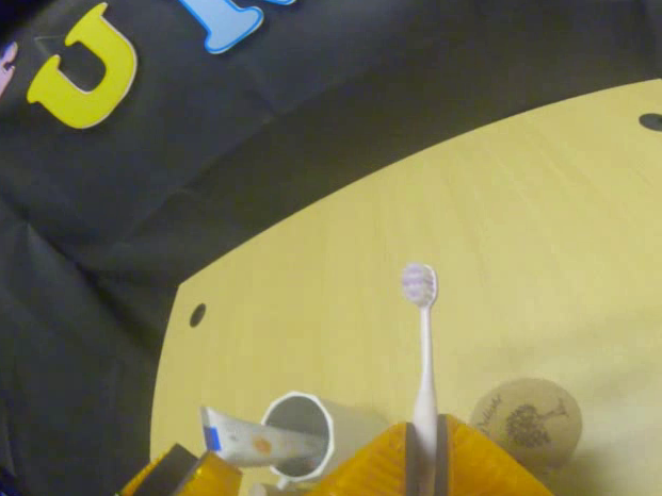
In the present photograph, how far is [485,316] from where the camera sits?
0.287 metres

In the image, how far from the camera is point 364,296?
0.396 meters

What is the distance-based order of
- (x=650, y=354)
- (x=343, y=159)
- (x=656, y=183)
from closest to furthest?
(x=650, y=354) < (x=656, y=183) < (x=343, y=159)

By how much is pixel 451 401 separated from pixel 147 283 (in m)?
0.890

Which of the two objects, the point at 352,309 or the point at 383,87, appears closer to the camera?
the point at 352,309

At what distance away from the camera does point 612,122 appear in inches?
13.58

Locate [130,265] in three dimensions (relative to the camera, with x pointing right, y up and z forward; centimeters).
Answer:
(-54.8, -2.2, 83.8)

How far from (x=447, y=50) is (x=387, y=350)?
1.453ft

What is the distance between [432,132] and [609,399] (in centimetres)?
47.9

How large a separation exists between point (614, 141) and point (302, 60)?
17.02 inches

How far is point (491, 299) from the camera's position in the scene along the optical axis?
0.295m

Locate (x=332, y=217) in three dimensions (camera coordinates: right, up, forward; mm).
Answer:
(1, 55, 553)

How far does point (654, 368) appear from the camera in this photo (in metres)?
0.161

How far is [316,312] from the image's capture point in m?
0.423

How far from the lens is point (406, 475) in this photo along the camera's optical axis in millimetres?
89

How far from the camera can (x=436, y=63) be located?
0.416m

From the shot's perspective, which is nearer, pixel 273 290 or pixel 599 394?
pixel 599 394

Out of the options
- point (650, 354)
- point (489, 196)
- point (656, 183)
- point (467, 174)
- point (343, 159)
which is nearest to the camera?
point (650, 354)

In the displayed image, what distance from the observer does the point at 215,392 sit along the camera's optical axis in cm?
45.9

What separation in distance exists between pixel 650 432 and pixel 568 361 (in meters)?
0.097

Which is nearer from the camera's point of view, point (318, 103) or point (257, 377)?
point (257, 377)

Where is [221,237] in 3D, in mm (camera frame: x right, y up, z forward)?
(-243, 33, 752)

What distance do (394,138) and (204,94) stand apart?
1.053 feet
